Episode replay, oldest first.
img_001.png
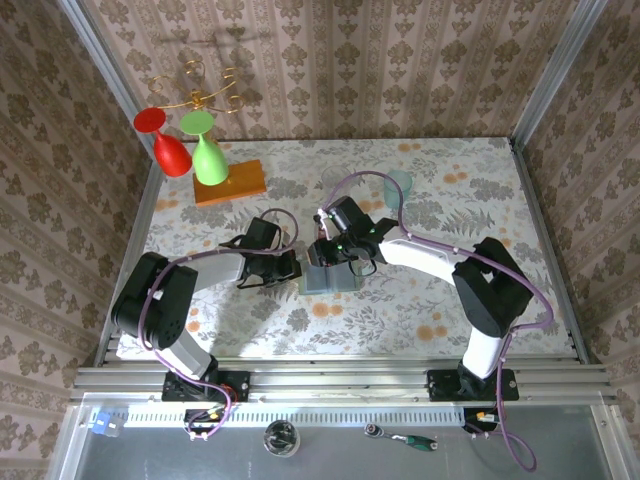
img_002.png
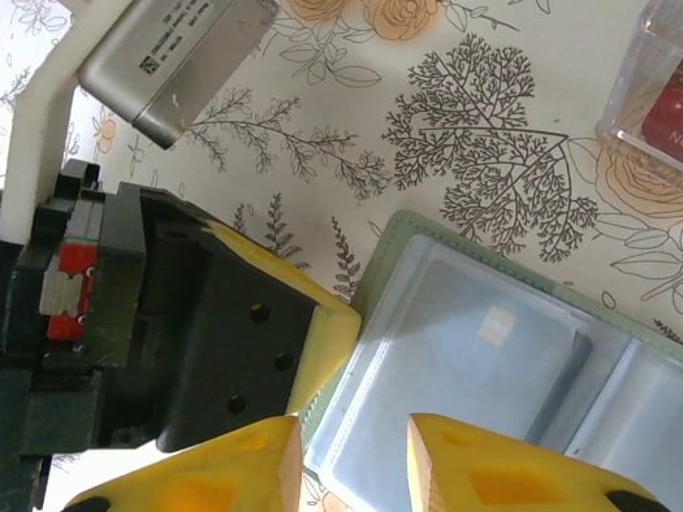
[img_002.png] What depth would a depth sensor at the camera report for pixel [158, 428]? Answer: 5.5 inches.
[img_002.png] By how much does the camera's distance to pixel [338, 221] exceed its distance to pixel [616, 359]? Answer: 2.1 inches.
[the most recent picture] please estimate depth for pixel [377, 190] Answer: 7.4 inches.
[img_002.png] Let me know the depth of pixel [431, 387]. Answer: 6.5 inches.
